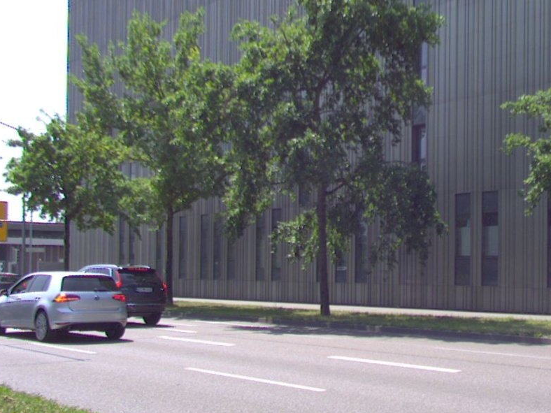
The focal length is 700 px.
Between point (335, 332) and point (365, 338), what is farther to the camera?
point (335, 332)

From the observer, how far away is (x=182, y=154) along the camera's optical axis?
2828 cm

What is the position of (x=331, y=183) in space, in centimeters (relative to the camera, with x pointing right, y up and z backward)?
(188, 74, -2307)

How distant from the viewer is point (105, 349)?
1448 centimetres

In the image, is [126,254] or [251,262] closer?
[251,262]

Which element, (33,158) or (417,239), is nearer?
(417,239)

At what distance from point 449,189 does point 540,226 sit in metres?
4.49

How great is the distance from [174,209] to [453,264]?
46.2ft

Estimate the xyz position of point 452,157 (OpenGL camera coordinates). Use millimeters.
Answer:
(7260, 1971, -28012)

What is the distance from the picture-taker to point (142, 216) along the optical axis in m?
38.9

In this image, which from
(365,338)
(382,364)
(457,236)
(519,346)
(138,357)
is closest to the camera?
(382,364)

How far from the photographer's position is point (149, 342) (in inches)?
624

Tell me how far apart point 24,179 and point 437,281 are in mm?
20027

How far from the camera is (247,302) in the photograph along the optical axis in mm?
37686

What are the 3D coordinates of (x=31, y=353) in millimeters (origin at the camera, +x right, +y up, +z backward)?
(-4275, -2582, -13102)

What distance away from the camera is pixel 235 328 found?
2234 centimetres

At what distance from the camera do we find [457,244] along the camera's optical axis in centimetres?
2764

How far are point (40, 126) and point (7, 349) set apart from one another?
2338 centimetres

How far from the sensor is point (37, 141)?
35804 mm

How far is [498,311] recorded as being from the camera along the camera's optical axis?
84.4ft

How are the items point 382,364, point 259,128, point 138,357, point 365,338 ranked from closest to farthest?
point 382,364
point 138,357
point 365,338
point 259,128

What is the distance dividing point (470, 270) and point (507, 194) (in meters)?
3.32

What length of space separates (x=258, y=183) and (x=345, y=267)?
9.27 meters
